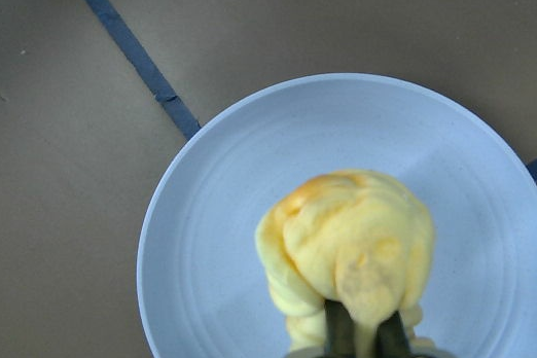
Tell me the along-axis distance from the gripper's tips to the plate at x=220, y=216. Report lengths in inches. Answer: Still 3.4 inches.
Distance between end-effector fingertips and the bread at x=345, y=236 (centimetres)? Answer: Distance is 3.2 centimetres.
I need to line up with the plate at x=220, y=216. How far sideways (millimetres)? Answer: Approximately 65 millimetres to the left.
